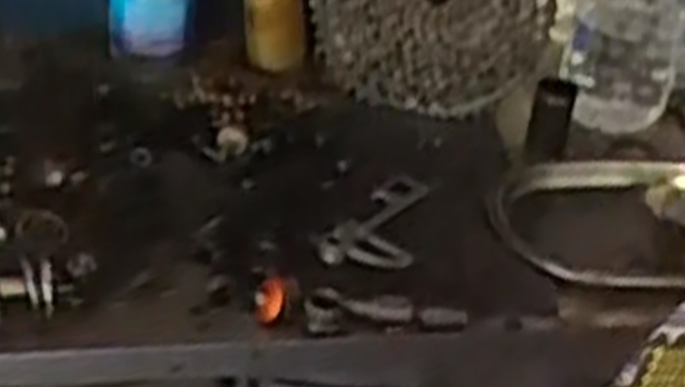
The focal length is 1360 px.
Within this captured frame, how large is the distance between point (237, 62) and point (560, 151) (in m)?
0.277

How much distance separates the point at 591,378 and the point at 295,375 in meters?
0.210

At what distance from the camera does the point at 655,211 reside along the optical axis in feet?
3.300

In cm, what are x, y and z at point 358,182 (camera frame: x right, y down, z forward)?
(1.2, -0.8, 101.8)

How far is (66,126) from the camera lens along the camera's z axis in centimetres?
104.1

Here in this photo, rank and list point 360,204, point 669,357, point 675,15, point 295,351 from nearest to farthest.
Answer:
point 669,357 < point 295,351 < point 360,204 < point 675,15

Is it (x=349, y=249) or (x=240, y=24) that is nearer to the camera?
(x=349, y=249)

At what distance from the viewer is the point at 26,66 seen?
3.659 ft

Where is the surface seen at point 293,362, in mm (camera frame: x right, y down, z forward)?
(-31, 109, 873)

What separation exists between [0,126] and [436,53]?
0.345 meters

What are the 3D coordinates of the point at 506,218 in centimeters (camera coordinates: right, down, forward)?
(11.7, 1.8, 98.8)

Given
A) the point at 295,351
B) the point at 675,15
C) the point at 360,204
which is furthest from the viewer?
the point at 675,15

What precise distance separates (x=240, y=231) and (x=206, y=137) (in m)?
0.140

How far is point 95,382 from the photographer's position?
858 millimetres

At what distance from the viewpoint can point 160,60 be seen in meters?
1.136

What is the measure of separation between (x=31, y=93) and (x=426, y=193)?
32.9cm

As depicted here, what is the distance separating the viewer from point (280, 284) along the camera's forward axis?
0.878 meters

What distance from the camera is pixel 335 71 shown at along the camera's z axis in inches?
44.58

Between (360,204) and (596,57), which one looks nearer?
(360,204)

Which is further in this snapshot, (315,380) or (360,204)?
(360,204)

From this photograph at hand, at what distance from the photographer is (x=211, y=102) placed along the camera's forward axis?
3.583 feet

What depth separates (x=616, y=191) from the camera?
102.6 centimetres

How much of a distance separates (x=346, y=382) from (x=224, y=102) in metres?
0.293
